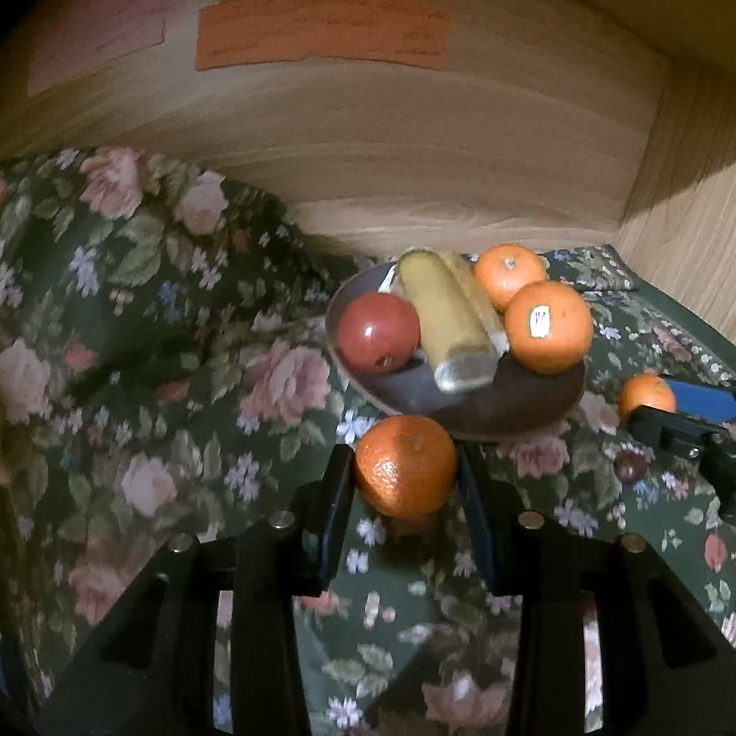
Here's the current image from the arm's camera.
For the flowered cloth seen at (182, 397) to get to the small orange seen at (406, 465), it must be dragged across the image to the right.
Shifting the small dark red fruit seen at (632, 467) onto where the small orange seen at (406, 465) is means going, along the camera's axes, 13.9 centimetres left, 3.2 centimetres up and 7.1 centimetres back.
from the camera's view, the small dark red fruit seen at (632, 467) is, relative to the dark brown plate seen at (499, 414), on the right.
